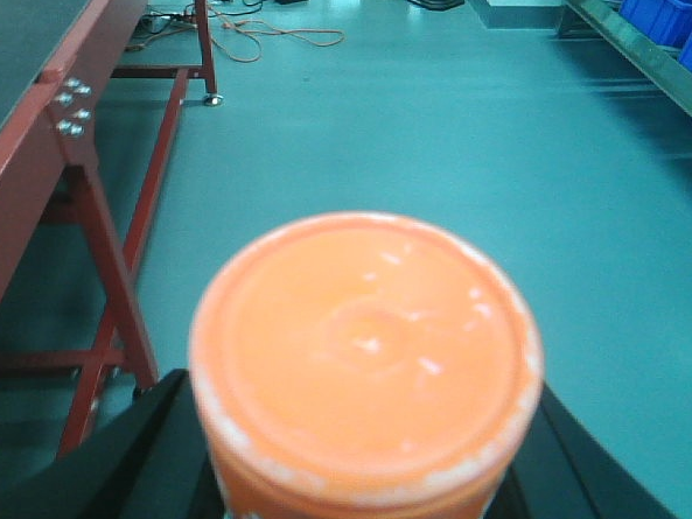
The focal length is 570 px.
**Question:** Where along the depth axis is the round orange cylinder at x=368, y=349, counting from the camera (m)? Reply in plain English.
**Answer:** The distance from the camera to the round orange cylinder at x=368, y=349 is 0.09 m.

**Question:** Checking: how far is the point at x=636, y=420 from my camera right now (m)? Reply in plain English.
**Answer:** In camera coordinates, the point at x=636, y=420 has a depth of 1.30 m.

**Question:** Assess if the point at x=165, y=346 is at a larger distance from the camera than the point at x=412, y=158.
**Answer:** no

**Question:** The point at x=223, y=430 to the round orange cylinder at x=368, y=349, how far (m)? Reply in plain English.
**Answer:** Going straight from the point at x=223, y=430 to the round orange cylinder at x=368, y=349 covers 0.02 m.

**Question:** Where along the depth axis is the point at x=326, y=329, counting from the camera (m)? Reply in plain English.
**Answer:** The distance between the camera and the point at x=326, y=329 comes out to 0.09 m.

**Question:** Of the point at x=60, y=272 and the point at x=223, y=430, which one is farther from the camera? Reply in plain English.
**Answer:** Of the point at x=223, y=430 and the point at x=60, y=272, the one farther from the camera is the point at x=60, y=272.

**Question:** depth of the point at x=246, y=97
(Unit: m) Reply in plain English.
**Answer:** The point at x=246, y=97 has a depth from the camera of 2.25 m.

